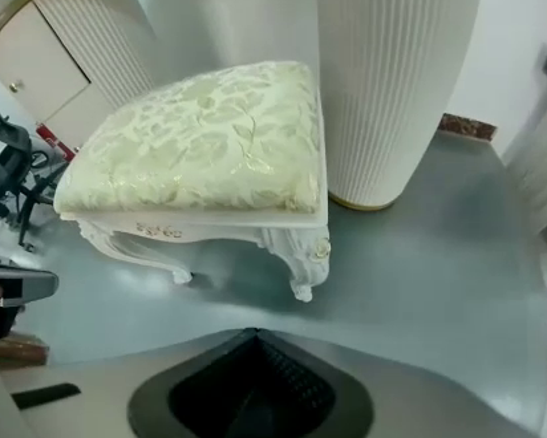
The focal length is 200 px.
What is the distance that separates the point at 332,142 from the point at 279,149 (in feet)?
0.90

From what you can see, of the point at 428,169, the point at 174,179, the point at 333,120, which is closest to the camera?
the point at 174,179

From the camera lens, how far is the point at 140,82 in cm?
35.8

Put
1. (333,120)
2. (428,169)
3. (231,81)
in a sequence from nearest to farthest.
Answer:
(231,81)
(333,120)
(428,169)

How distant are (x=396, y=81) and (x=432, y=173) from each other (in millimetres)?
557

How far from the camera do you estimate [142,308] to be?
53.0 centimetres

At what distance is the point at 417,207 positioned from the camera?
569mm

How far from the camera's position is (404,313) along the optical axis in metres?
0.44

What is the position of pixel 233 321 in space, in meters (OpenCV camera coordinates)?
(-0.104, 0.273, 0.487)

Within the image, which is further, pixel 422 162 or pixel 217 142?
pixel 422 162

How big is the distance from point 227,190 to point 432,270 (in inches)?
23.87

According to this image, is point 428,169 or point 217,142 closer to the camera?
point 217,142

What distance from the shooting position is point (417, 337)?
40.8cm

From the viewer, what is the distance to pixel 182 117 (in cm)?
18.9

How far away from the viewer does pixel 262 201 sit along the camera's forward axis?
0.14 m

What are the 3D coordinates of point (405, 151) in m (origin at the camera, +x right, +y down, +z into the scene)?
(0.231, -0.118, 0.317)

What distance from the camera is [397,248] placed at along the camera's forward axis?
1.711 feet

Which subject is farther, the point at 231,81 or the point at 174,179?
the point at 231,81

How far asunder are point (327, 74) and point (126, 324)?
84.0 centimetres

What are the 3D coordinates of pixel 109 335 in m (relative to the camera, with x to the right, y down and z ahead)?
(-0.557, 0.397, 0.497)

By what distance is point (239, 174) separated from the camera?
0.470 feet

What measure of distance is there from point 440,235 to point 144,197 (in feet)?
2.37

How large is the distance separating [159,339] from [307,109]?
660 mm
